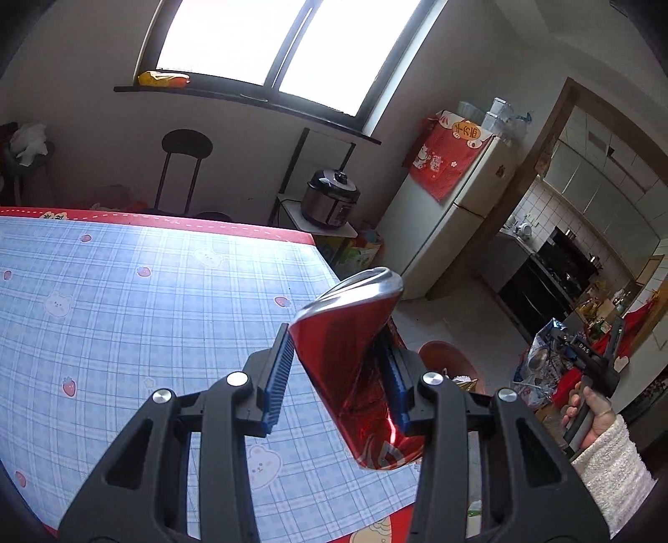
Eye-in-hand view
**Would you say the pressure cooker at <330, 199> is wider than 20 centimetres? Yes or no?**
Yes

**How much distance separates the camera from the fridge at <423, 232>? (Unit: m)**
1.598 metres from the camera.

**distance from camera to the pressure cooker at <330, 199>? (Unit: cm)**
I'd say 124.8 centimetres.

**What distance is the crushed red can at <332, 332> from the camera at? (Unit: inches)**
3.5 inches from the camera.

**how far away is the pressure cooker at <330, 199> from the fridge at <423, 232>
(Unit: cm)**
Roughly 70.1 centimetres in a straight line.

